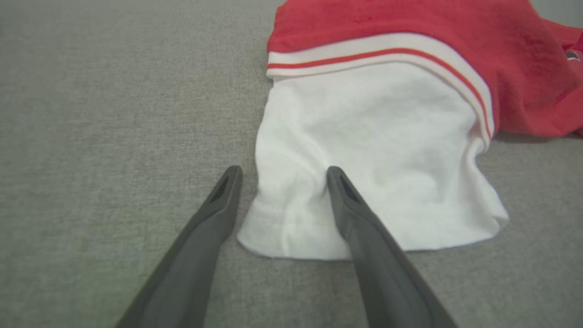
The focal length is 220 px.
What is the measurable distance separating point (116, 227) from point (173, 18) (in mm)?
196

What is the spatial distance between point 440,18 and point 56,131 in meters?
0.195

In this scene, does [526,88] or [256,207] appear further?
[526,88]

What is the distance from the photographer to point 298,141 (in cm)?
10.7

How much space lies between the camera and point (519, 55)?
11.2cm

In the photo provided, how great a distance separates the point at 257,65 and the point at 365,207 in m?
0.127

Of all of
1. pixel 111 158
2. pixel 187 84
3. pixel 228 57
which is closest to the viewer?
pixel 111 158

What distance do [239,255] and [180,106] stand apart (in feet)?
0.289

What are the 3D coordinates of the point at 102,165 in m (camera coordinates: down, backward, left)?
(0.003, -0.098, 0.085)

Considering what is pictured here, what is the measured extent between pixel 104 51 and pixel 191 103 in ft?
0.290

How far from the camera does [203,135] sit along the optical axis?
0.374ft

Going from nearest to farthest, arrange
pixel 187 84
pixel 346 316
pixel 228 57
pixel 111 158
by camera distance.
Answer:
pixel 346 316 → pixel 111 158 → pixel 187 84 → pixel 228 57

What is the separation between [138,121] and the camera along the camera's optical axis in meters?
0.115

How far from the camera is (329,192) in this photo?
9.6 centimetres

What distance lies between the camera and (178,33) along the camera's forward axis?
17.9 centimetres

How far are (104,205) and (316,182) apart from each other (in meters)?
0.088

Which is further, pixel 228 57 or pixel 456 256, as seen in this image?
pixel 228 57

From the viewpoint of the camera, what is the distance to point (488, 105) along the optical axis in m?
0.109

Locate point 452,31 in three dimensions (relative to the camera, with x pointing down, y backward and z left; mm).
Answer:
(-61, -103, -78)

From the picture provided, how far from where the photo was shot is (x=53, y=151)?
0.098 metres

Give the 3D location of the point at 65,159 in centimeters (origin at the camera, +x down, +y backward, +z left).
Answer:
(0.0, -9.7, 10.2)

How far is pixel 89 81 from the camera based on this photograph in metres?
0.129

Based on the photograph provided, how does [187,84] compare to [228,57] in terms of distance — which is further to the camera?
[228,57]
